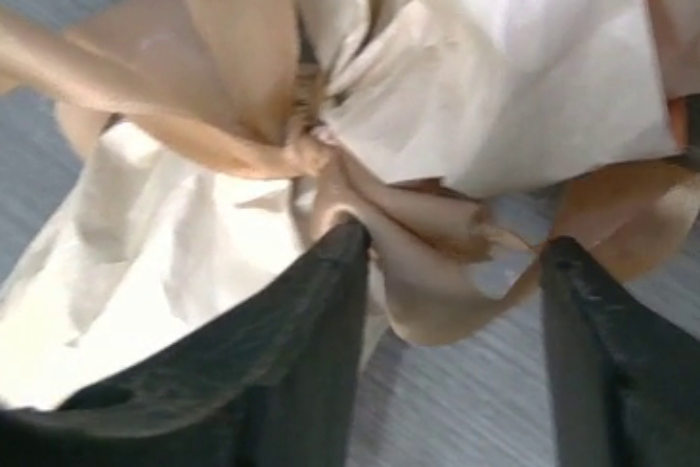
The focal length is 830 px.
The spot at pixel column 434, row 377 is 0 in above the table.
